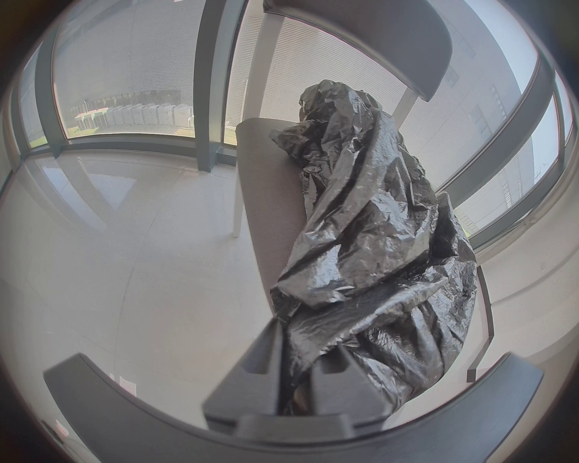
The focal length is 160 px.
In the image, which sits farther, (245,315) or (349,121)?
(245,315)

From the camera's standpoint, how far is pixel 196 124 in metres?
0.476

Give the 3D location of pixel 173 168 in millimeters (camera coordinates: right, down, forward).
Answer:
(-547, -299, 606)

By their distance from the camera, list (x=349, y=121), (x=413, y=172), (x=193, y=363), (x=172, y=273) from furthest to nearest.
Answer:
(x=172, y=273) > (x=193, y=363) > (x=413, y=172) > (x=349, y=121)

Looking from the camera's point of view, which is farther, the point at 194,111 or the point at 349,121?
the point at 194,111

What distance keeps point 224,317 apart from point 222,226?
32.1 cm

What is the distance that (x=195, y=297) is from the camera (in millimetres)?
420

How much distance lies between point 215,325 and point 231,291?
0.119 m

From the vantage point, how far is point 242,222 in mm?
600

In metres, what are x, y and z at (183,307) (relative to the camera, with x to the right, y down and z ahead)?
(-0.324, 0.230, 0.392)

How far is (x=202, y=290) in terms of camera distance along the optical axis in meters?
0.438

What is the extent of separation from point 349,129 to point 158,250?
0.618m

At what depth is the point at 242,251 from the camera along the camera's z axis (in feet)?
1.781

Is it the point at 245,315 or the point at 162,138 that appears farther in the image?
the point at 162,138

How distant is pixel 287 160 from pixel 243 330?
1.592ft

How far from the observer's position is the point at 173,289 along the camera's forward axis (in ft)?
1.329

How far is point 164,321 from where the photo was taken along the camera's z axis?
349 mm

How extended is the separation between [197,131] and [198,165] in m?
0.169

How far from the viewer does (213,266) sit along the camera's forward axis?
0.484 m

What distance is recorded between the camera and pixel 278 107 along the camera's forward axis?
552 millimetres

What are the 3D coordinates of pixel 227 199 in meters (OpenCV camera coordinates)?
(-0.258, -0.136, 0.626)

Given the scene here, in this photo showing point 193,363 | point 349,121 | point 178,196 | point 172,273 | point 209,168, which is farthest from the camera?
point 209,168

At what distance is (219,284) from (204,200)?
13.48 inches
